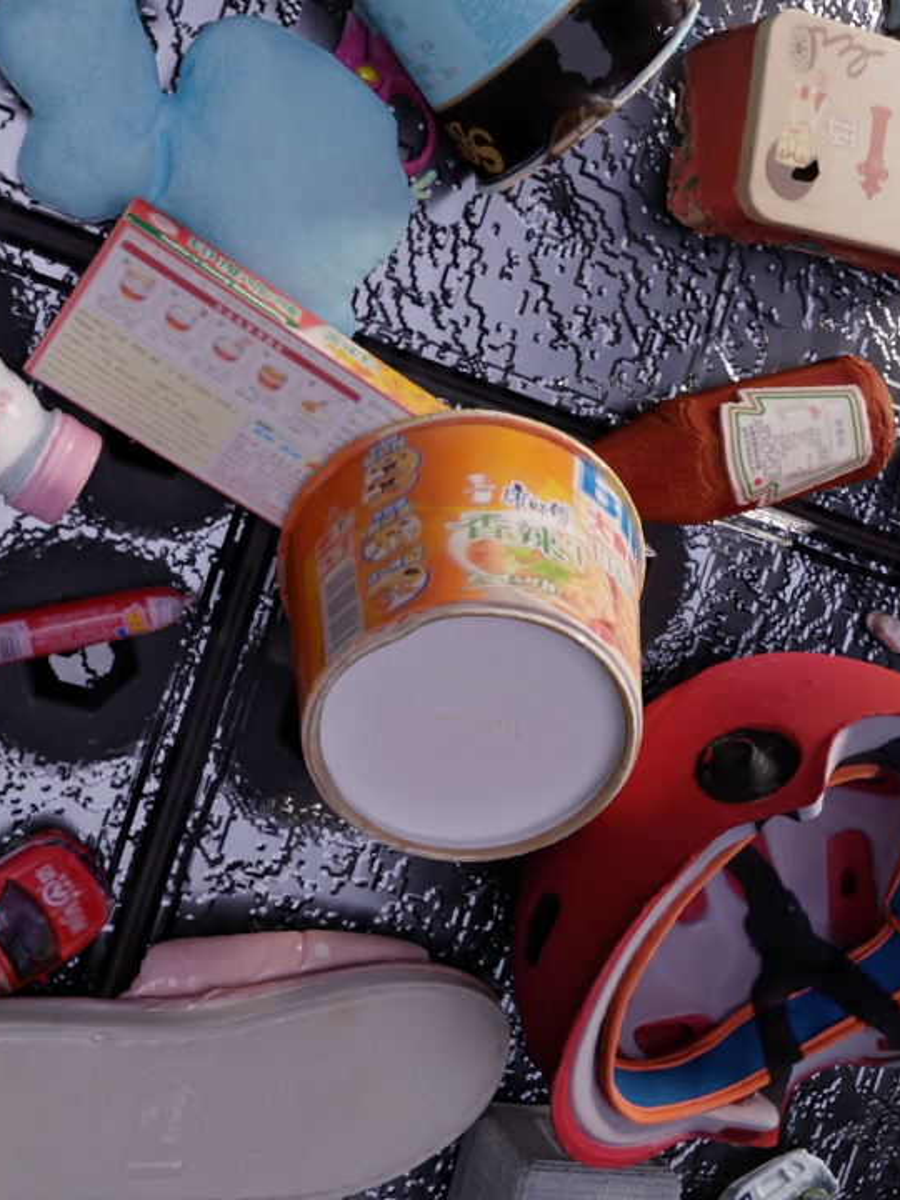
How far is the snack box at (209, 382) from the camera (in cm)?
59.3
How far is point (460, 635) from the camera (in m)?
0.525
